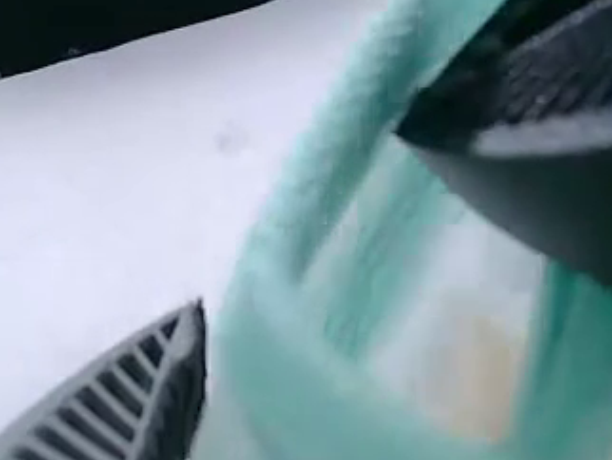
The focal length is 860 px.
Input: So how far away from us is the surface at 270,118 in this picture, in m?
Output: 0.401 metres.
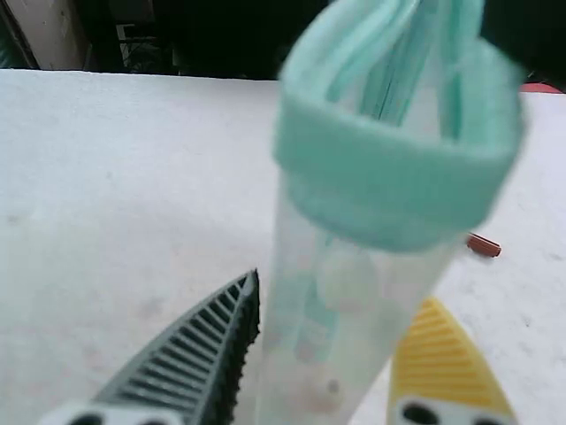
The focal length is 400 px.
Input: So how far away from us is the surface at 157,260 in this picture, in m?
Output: 0.282 metres.
